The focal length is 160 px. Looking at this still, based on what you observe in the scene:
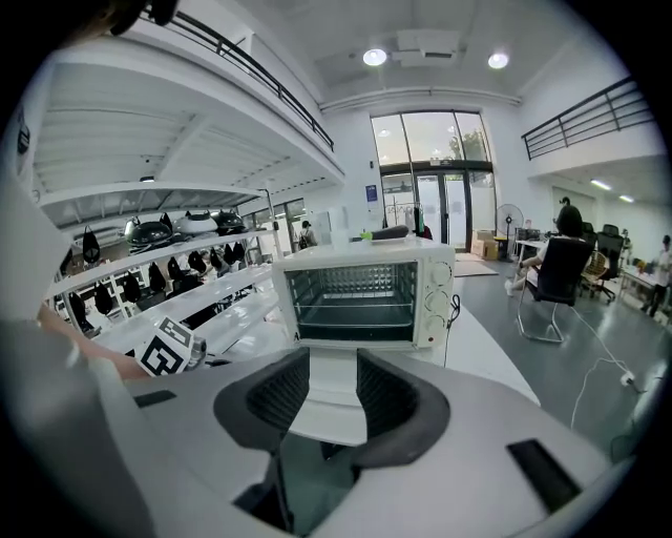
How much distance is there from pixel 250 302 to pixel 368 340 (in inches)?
70.20

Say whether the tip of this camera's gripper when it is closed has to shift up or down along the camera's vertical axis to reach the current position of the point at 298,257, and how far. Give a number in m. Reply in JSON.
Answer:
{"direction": "up", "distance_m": 0.084}

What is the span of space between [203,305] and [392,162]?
497.4cm

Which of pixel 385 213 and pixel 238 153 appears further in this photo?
pixel 385 213

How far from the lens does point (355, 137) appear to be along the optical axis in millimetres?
3556

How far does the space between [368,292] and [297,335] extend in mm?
287

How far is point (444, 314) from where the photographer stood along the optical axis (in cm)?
29.4

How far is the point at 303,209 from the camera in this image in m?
4.820

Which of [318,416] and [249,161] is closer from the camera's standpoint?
[318,416]

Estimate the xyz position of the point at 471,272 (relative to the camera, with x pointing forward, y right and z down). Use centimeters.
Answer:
(255.7, 275.2, 3.1)

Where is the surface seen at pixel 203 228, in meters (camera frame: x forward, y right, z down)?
(0.942, -0.952, -0.311)

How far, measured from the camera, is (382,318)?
0.413 m

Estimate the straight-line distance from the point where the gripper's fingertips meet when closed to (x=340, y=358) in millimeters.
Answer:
322

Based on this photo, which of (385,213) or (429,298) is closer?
(429,298)

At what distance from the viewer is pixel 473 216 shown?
3514 millimetres

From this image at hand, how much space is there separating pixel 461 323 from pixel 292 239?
539.5cm

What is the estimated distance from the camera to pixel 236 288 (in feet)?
3.903

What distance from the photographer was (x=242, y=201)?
1.526 meters

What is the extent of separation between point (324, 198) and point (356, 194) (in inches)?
35.99

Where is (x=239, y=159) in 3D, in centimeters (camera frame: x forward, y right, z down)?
(214.5, -160.7, -192.3)

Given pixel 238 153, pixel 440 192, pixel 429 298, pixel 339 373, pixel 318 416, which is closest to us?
pixel 318 416

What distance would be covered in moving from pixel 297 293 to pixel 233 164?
10.405ft

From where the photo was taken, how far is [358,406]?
24.5 cm

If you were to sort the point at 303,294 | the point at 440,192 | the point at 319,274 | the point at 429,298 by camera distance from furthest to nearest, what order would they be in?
the point at 440,192 → the point at 319,274 → the point at 303,294 → the point at 429,298

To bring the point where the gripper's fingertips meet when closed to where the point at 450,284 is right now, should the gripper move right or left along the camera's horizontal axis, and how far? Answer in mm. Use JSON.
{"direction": "right", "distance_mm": 246}

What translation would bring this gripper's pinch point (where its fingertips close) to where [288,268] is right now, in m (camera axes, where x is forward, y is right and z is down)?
(0.259, -0.101, -0.059)

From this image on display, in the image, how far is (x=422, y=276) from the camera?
0.289 metres
